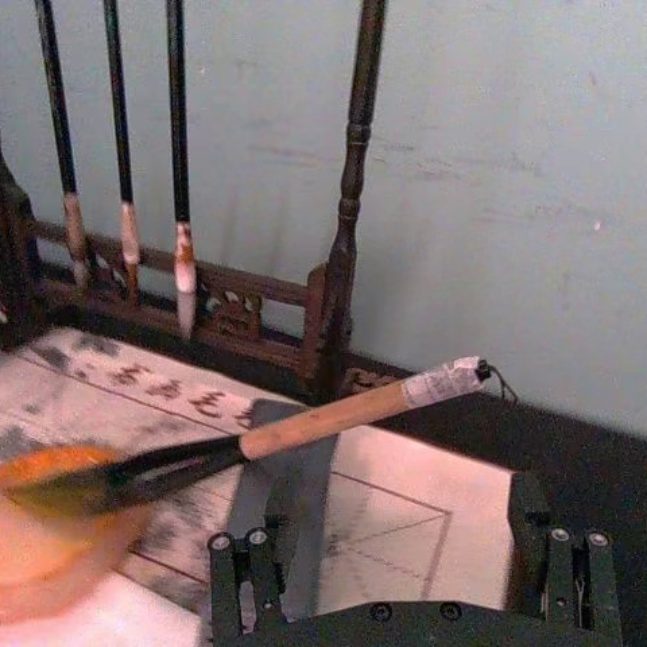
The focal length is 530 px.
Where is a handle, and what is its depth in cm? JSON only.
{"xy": [454, 378], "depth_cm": 21.5}
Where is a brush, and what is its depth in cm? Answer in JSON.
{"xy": [146, 477], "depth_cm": 25.7}
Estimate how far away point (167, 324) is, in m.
0.36
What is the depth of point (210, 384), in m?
0.40
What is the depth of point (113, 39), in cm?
28.6
